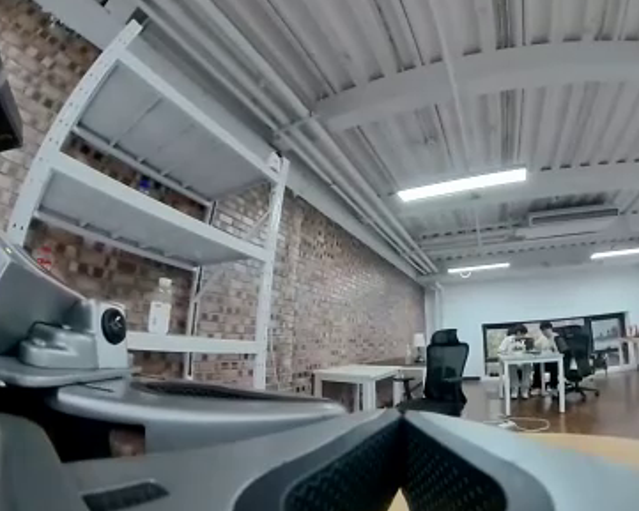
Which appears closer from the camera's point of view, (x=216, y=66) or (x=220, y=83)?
(x=216, y=66)

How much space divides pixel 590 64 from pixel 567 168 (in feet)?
5.072

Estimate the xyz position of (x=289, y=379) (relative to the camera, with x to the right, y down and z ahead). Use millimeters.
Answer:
(-265, 939, 1993)

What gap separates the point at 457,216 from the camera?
338.9cm

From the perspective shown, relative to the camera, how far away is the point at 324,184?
272.8cm

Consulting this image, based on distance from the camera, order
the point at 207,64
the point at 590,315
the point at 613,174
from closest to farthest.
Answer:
the point at 207,64
the point at 613,174
the point at 590,315

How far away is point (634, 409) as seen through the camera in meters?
1.140

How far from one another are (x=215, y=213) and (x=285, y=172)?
22.11 inches

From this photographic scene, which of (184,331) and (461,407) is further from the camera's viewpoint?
(461,407)

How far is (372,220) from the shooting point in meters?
3.090

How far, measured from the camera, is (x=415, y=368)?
246.4 cm

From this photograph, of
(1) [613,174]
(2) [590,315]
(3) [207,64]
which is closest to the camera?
(3) [207,64]

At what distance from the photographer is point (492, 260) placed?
384.4cm

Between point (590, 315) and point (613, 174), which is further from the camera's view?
point (590, 315)

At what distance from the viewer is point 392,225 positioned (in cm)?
337.6

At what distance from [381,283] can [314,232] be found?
1.525 metres

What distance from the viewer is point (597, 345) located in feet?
8.479

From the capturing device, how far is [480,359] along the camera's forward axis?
12.198 ft

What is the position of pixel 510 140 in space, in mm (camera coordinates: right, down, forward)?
(1675, -1117, 1922)

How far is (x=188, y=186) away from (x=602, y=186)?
3.609 meters

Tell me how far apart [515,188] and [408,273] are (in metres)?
2.432

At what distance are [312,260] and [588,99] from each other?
275.3 centimetres

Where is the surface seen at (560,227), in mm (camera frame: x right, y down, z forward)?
(3057, -428, 2518)
